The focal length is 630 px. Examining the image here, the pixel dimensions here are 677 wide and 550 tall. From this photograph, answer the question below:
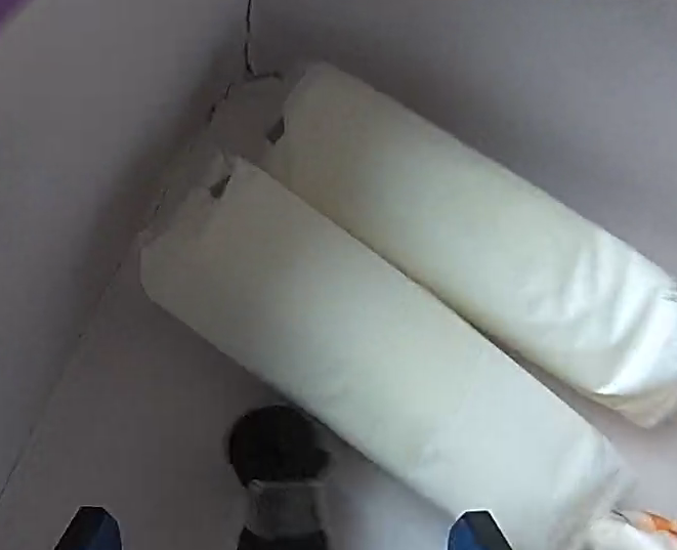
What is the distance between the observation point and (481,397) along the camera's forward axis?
14.4 cm

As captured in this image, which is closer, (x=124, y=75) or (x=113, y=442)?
(x=124, y=75)

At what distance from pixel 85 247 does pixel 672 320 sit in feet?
0.494

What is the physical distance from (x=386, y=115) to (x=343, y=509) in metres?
0.106

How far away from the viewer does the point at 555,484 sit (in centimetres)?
13.9

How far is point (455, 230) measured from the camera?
16.4cm

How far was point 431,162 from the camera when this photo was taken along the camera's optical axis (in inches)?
6.67

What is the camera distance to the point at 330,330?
0.147 meters

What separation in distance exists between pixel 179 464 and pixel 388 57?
0.129 m

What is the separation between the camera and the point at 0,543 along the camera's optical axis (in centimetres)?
13.8

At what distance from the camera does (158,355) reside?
0.159 m

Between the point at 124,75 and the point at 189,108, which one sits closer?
the point at 124,75

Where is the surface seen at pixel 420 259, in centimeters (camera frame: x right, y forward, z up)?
(2.1, 16.0, 0.4)

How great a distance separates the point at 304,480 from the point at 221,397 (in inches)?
1.33

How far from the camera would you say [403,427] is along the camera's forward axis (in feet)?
0.468

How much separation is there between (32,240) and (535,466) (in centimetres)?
12.2

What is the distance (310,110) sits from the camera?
0.552ft

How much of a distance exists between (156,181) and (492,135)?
4.03 inches

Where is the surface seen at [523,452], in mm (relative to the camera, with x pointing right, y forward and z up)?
(44, 141, -41)

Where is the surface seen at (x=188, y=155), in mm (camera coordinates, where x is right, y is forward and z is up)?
(-39, 163, 32)

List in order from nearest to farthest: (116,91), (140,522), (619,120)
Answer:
(116,91), (140,522), (619,120)

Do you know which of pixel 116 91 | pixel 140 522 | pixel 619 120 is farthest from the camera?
pixel 619 120
